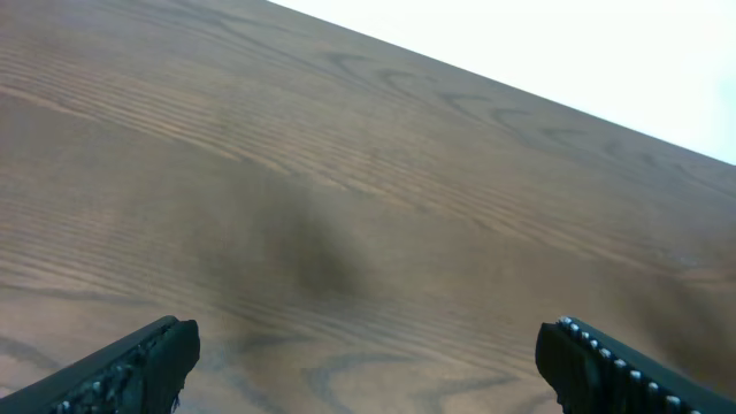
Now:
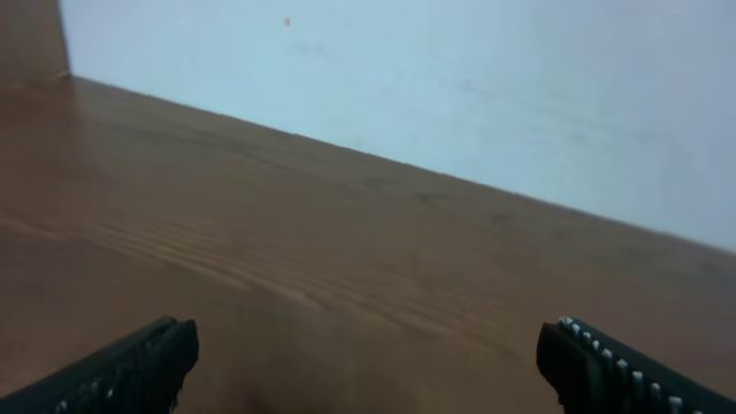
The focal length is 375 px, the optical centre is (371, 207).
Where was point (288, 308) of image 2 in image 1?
[268, 175]
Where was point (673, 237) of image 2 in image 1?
[599, 116]
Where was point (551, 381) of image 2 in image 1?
on the gripper
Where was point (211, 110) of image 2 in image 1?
out of view
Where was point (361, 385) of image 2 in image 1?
[317, 227]
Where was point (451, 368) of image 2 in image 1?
[379, 217]
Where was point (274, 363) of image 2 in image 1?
[260, 213]
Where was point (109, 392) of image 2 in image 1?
on the gripper
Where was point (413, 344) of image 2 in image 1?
[355, 201]
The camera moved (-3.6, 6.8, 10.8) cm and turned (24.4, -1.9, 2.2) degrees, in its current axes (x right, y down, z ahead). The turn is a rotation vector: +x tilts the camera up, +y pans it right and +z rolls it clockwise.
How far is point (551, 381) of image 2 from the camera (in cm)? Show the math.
Match in image 1: it moves with the camera, so can't triangulate
Depth by eye ≈ 9.9 cm
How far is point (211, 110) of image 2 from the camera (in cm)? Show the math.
Match in image 1: out of view, so can't triangulate
Depth by eye ≈ 61.4 cm
